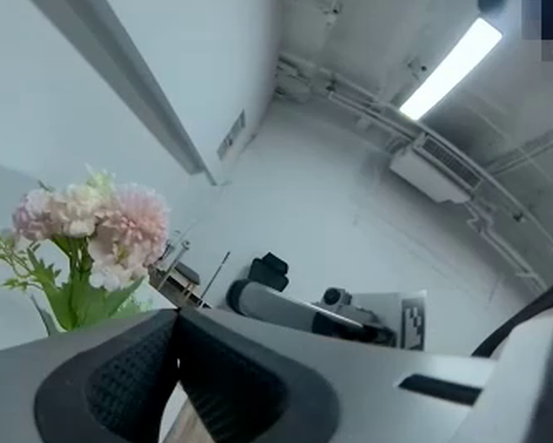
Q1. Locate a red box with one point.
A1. No red box in view, so I can't say.

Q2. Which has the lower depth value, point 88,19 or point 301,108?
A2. Point 88,19 is closest.

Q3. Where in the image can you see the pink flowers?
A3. 88,239

